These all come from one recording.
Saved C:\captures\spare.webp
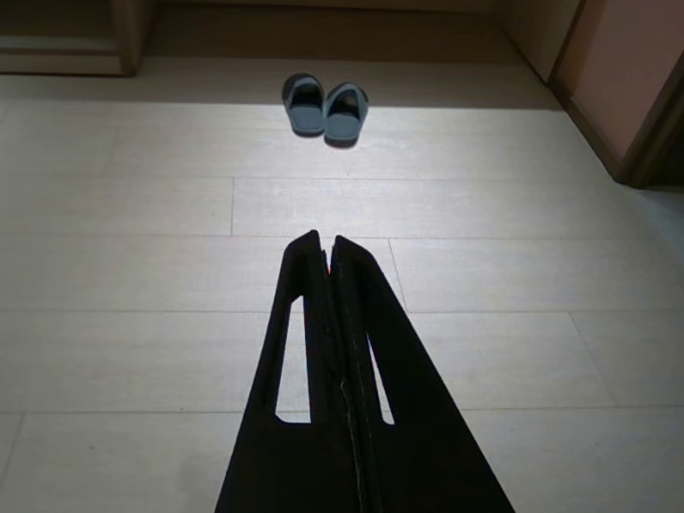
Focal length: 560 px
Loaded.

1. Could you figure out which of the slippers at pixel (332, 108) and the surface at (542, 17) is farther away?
the surface at (542, 17)
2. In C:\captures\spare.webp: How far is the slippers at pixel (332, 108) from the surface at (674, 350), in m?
0.91 m
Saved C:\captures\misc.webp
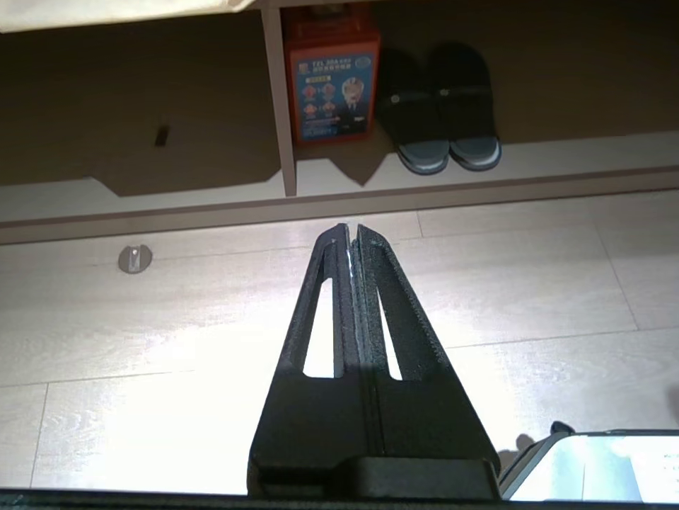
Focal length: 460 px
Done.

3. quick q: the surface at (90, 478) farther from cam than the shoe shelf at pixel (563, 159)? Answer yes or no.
no
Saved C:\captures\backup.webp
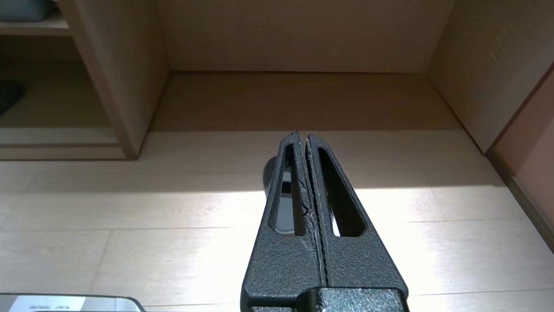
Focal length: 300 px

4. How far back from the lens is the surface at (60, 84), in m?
1.11 m
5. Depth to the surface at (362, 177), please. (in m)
0.95 m
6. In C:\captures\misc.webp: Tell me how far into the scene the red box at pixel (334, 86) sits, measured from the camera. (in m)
0.69 m
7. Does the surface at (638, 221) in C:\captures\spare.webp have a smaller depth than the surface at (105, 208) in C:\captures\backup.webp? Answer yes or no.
no
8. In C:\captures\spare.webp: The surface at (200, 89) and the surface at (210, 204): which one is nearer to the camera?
the surface at (210, 204)
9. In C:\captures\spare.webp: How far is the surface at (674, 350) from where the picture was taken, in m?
1.00 m
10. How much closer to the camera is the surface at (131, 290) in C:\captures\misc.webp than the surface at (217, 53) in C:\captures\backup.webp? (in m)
0.52 m
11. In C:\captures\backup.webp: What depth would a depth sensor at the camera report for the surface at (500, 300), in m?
0.70 m
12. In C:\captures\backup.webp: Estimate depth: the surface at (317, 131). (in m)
1.01 m
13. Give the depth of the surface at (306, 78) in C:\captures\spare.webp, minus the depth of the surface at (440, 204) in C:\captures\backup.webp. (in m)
0.55 m
